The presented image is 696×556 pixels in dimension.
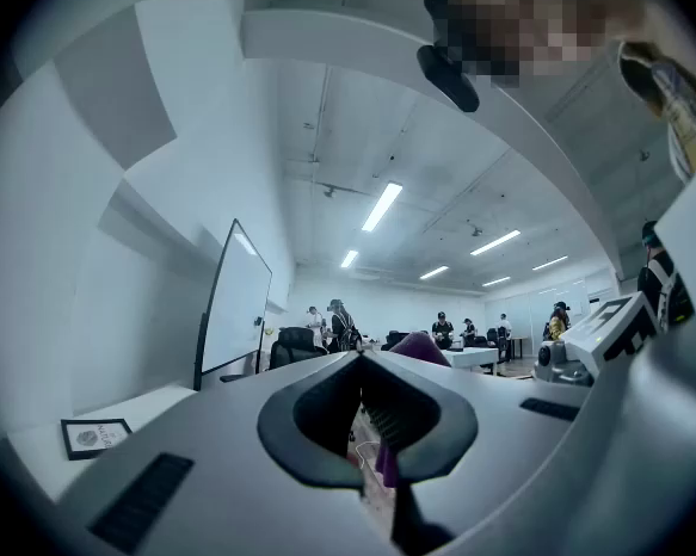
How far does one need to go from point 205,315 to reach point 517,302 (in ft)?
23.686

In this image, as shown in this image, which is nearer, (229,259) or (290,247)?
(229,259)

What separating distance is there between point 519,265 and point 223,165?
745.7 centimetres

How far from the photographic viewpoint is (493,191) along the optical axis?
7.484 ft

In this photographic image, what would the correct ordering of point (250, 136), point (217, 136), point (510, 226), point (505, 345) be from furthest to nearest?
point (505, 345) > point (510, 226) > point (250, 136) > point (217, 136)

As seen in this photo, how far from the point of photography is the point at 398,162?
2119mm

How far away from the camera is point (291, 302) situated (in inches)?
200.49

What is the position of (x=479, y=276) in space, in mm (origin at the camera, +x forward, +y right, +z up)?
(5140, 4345, 5)

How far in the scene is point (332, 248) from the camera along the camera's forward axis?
4509mm

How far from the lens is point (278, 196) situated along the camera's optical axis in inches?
92.20

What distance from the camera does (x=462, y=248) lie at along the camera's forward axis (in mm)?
4110

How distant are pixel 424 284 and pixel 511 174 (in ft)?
12.918

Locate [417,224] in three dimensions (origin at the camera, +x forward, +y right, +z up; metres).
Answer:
(3.421, 1.411, 1.082)

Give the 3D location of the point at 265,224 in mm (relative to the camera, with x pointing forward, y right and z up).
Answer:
(2069, -1019, 642)

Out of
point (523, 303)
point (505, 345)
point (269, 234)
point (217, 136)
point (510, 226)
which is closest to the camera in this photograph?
point (217, 136)

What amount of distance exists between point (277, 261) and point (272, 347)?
1.935m

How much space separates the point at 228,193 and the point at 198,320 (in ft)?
3.038

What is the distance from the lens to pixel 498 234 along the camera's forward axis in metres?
3.414

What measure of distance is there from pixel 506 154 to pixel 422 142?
1282 millimetres

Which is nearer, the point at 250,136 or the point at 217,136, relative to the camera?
the point at 217,136

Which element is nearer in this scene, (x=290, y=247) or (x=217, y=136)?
(x=217, y=136)

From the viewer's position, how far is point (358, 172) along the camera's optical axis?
2325 millimetres

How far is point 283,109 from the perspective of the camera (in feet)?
4.561
